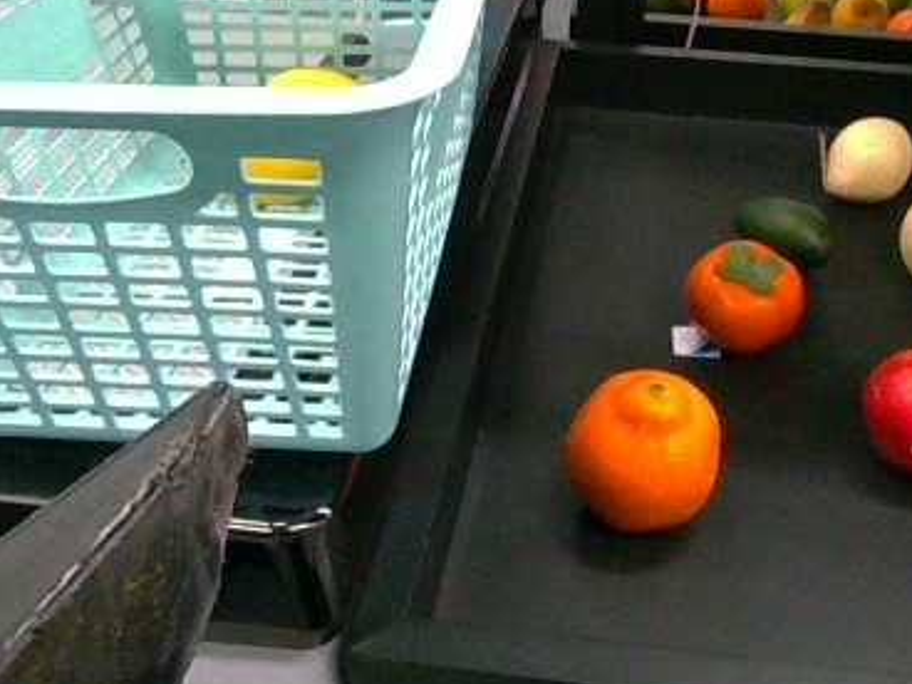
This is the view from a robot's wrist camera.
Q: Would you mind estimating how wide the orange at (643,452) is (cm)?
A: 8.9 centimeters.
Q: distance from camera to the orange at (643,452) (cm)?
A: 53.3 centimeters.
